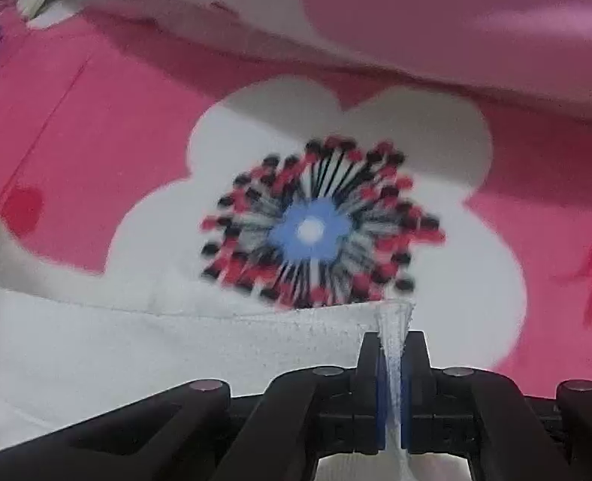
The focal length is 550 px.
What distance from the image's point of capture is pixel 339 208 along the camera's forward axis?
308mm

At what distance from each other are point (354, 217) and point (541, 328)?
11.6 cm

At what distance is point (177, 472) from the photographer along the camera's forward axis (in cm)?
7.2

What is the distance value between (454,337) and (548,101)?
153 mm

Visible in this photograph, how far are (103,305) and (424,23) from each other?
8.87 inches

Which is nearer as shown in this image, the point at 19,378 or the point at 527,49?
the point at 527,49

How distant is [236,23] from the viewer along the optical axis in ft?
1.302

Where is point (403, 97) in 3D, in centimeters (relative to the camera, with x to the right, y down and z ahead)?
(6.6, -9.0, 33.8)

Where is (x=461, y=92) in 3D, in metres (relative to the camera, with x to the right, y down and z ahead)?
(0.102, -0.093, 0.329)

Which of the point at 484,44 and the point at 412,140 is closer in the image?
the point at 484,44

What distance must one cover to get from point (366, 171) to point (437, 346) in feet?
0.370

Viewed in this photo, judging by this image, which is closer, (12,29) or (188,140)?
(188,140)

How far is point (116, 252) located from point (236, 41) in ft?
0.588

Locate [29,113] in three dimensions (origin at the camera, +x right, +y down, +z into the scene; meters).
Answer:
(-0.235, -0.104, 0.436)

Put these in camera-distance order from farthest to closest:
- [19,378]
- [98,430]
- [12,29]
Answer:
[12,29]
[19,378]
[98,430]

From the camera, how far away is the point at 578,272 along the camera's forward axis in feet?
0.833

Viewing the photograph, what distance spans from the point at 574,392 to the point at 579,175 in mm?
235

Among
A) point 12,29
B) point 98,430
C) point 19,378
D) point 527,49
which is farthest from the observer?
point 12,29

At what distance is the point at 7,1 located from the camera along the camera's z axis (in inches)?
23.46

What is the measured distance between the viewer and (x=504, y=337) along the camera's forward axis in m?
0.247

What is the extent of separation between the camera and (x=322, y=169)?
1.067 feet

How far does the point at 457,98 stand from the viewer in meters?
0.329

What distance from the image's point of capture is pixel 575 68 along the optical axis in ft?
0.681
